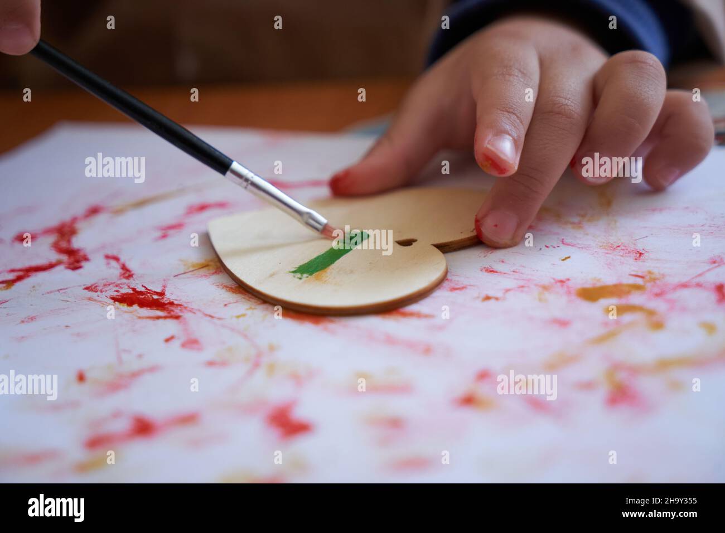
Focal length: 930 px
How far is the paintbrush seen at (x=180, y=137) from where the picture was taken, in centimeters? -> 22.3 centimetres
